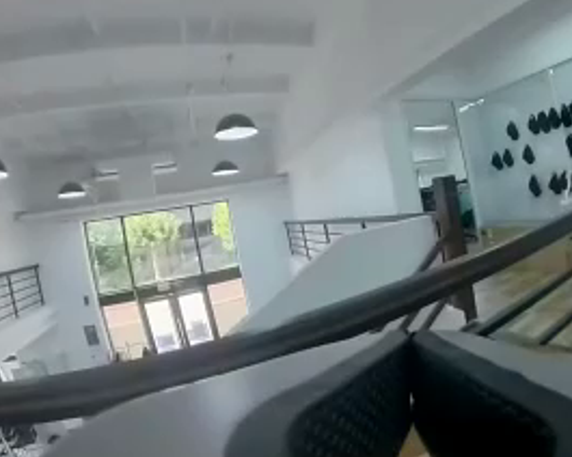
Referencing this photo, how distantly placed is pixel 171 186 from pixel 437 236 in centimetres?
519.0

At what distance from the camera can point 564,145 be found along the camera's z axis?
258.1cm

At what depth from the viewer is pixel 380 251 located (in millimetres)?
2308

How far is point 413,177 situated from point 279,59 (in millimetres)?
2905

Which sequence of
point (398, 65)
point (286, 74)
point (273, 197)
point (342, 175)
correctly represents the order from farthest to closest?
point (273, 197)
point (286, 74)
point (342, 175)
point (398, 65)

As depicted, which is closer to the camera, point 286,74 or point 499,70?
point 499,70

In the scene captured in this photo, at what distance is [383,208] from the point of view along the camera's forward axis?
3.671 m

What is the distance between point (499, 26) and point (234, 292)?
6.912m

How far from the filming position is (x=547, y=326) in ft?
6.371

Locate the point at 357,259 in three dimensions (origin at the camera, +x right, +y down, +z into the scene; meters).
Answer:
(0.482, 0.225, 2.261)

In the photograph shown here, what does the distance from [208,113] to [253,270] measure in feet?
10.790

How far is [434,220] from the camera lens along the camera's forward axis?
2.445 m

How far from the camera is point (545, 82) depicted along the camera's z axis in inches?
102.48

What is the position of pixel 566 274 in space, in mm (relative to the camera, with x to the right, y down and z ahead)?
(976, 212, 892)

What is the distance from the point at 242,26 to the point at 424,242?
3.552m

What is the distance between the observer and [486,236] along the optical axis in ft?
12.047

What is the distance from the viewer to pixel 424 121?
3929mm

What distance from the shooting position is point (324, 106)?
414.7 cm

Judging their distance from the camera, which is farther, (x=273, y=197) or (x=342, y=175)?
(x=273, y=197)

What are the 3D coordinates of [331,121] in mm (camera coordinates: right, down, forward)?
(541, -1382, 4102)

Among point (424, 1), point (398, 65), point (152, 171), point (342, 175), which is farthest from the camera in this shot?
point (152, 171)

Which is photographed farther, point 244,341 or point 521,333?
point 521,333

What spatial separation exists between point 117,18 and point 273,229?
4.775 meters
